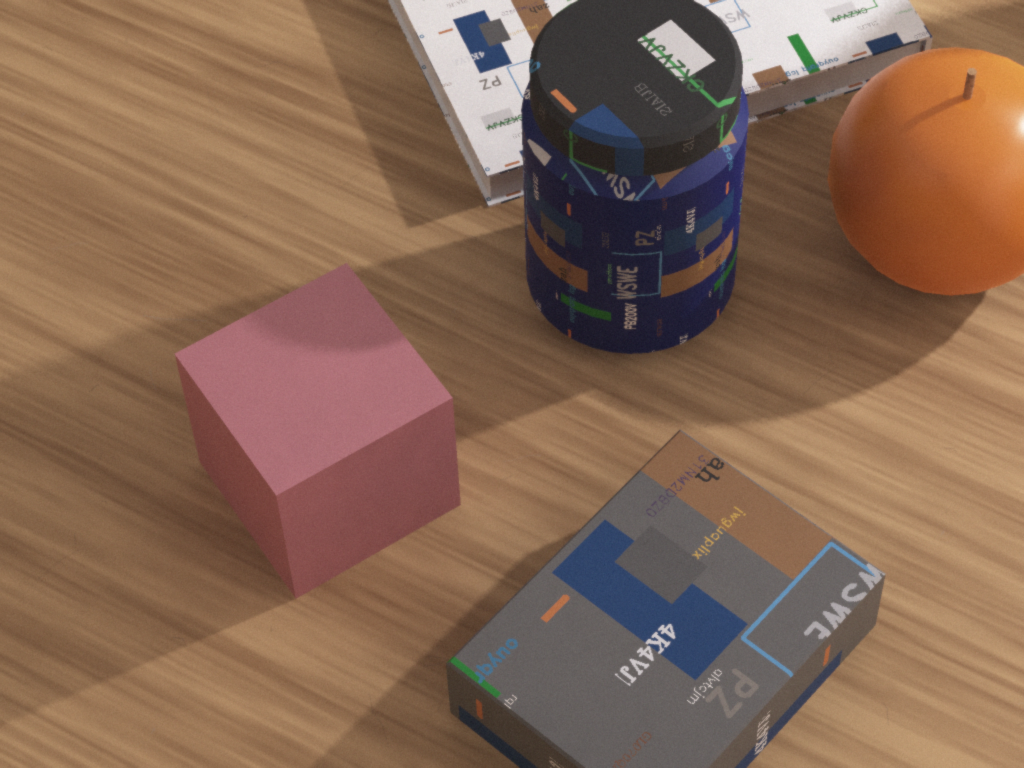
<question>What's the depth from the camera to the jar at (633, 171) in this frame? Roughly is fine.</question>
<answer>About 65 centimetres</answer>
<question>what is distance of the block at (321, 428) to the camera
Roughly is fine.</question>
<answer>About 64 centimetres</answer>
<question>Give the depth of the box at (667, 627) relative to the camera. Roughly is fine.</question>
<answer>About 64 centimetres</answer>
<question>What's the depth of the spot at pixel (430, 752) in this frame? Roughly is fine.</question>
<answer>About 65 centimetres</answer>
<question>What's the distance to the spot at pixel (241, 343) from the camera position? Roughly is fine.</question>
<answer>About 66 centimetres</answer>
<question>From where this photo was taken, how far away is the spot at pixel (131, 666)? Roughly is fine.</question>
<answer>About 67 centimetres</answer>
